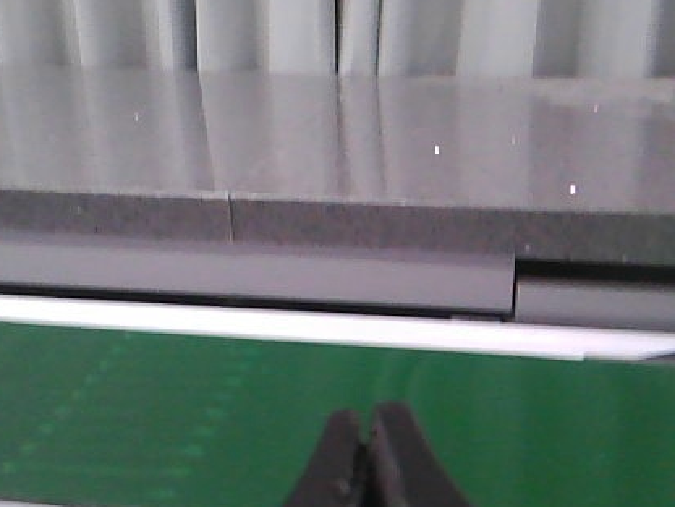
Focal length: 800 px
### Hey, which is nearer the camera, pixel 365,76 or pixel 353,225?
[A] pixel 365,76
[B] pixel 353,225
[B] pixel 353,225

### Which lies at a shorter distance from the camera: pixel 614,29 or pixel 15,358?
[A] pixel 15,358
[B] pixel 614,29
[A] pixel 15,358

### How much more distant from the viewpoint is pixel 318,34 than pixel 458,502?
[A] 115 mm
[B] 1054 mm
[C] 504 mm
[D] 241 mm
[B] 1054 mm

### Could you tell me how far apart pixel 318,34 and pixel 353,225 really are?
[A] 610 mm
[B] 1268 mm
[C] 2636 mm
[D] 5482 mm
[A] 610 mm

### Pixel 99,358 is how far from the camera?
[A] 280 mm
[B] 435 mm
[C] 676 mm
[B] 435 mm

### Say how far pixel 15,358 is from pixel 614,29.
[A] 2447 mm
[B] 1511 mm
[C] 933 mm
[D] 576 mm
[C] 933 mm

